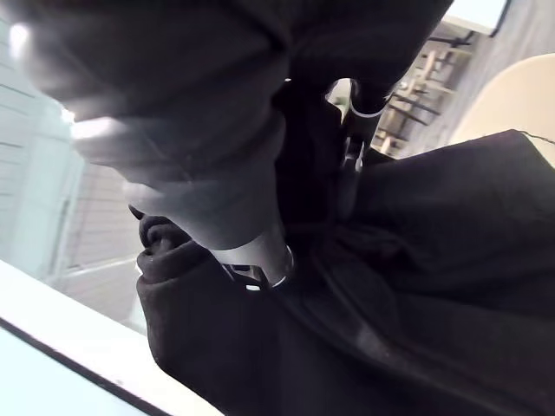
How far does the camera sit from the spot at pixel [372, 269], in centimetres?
10.2 centimetres
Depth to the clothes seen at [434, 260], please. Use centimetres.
10.4 centimetres
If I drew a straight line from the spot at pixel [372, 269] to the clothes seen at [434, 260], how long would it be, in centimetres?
2.5 centimetres
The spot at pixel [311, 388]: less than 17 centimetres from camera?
Yes
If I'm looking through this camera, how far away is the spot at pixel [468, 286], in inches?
4.0 inches
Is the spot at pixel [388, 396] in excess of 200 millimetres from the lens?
No
